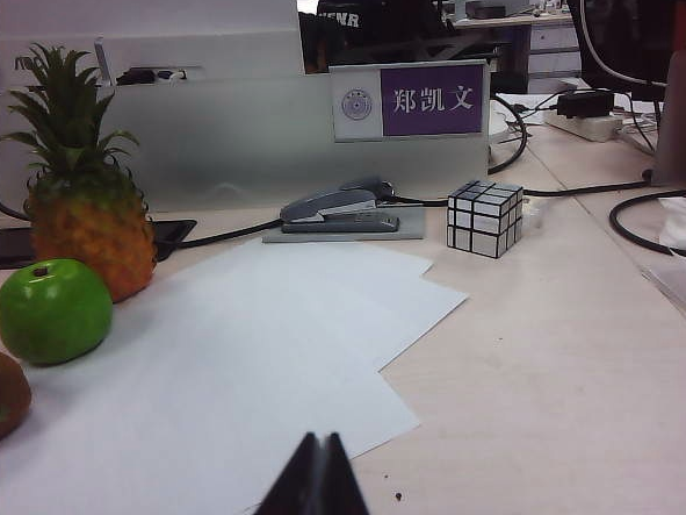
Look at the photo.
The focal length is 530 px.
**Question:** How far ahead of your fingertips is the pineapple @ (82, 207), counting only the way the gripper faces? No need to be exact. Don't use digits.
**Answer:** Thirty-two centimetres.

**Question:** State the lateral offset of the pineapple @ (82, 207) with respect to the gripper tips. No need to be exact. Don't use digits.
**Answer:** Left: twenty-four centimetres.

